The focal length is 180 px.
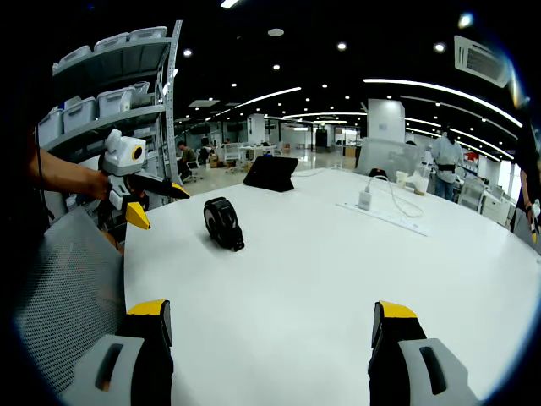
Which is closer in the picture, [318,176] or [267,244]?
[267,244]

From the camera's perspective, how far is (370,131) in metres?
4.662

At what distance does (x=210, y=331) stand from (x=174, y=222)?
1.176ft

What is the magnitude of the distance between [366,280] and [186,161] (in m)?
4.775

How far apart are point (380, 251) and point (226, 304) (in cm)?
29.0

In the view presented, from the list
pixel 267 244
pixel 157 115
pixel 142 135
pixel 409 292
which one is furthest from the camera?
pixel 142 135

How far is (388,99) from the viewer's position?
12.648ft

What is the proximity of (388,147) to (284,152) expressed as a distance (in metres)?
4.082

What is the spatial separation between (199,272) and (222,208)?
0.397 feet

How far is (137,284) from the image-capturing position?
0.225 meters

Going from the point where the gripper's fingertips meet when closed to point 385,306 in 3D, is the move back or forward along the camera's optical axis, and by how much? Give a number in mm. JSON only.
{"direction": "back", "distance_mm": 57}

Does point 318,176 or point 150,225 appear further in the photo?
point 318,176

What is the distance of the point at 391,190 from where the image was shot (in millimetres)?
687

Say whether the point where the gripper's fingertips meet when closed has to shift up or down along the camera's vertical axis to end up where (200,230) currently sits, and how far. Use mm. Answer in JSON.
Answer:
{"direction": "up", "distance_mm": 26}

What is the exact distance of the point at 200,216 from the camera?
482mm

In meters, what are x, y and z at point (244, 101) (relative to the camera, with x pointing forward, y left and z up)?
(4.876, 0.901, 3.690)

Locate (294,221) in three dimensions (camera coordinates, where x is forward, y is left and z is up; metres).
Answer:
(0.434, -0.053, -0.014)

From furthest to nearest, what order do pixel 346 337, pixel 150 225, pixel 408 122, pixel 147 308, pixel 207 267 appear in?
pixel 408 122
pixel 150 225
pixel 207 267
pixel 346 337
pixel 147 308

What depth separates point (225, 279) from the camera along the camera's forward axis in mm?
255

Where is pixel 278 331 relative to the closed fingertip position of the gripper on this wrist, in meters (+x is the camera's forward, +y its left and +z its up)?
(0.049, -0.003, -0.072)

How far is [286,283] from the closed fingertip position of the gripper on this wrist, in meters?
0.128

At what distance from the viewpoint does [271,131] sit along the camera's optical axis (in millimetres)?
5060

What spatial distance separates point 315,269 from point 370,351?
0.159 m

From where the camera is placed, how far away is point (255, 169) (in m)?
0.770

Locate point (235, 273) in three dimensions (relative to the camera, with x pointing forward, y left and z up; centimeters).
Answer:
(26.8, 5.9, -9.2)

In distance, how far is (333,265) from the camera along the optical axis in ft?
0.917

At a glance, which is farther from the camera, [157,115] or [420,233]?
[157,115]
